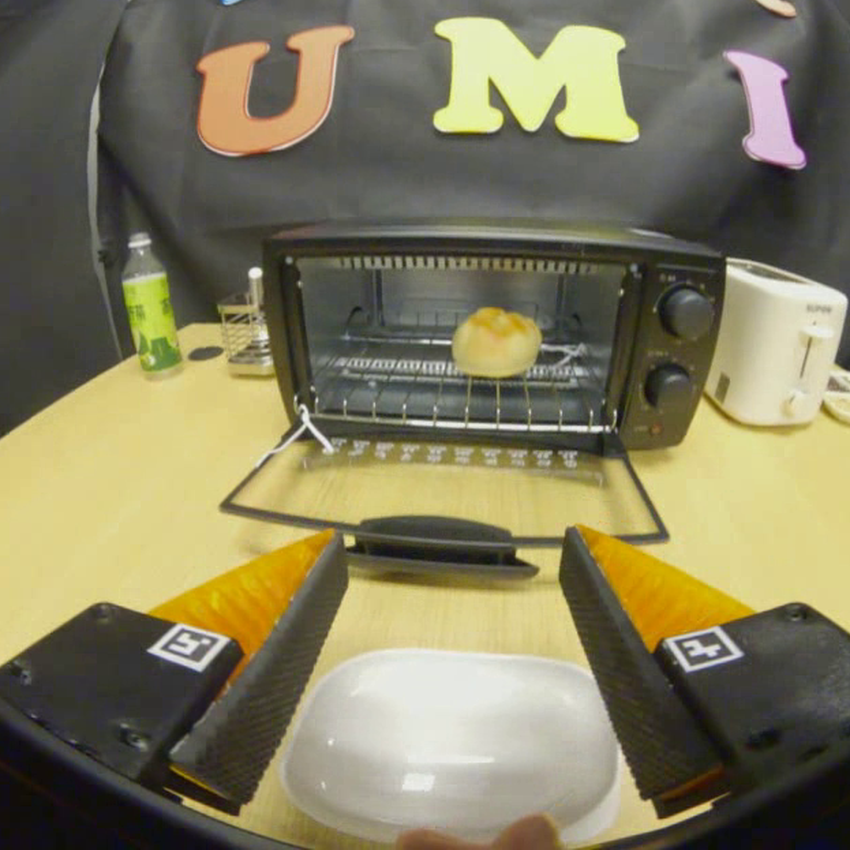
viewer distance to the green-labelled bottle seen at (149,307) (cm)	44.0
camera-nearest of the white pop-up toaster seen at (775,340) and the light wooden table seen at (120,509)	light wooden table
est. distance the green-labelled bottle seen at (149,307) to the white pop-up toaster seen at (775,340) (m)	0.677
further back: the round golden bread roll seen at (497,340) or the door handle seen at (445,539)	round golden bread roll
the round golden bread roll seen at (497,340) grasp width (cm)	6.6
